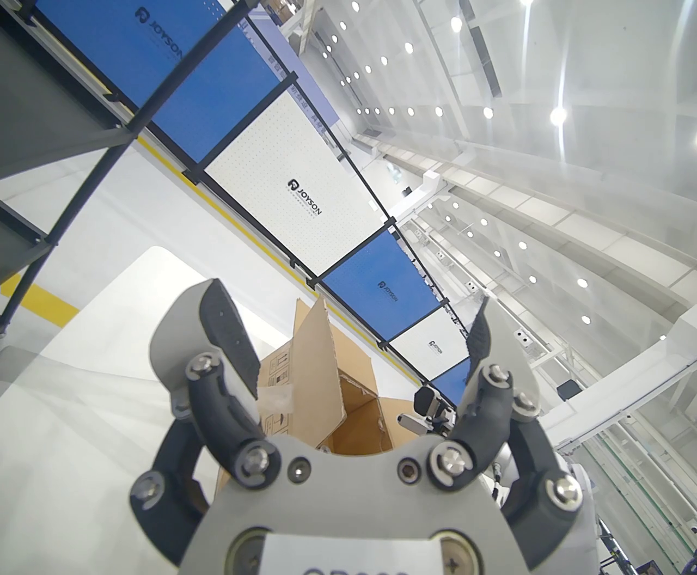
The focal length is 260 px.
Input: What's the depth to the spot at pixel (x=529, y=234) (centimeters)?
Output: approximately 677.5 cm
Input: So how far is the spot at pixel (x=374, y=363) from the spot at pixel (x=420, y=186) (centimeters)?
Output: approximately 650.7 cm
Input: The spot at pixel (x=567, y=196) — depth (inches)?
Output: approximately 233.4 in
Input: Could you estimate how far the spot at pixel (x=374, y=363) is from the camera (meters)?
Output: approximately 3.114 m
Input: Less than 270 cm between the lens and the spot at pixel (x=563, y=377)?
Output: no
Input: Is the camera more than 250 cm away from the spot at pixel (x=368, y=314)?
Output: yes
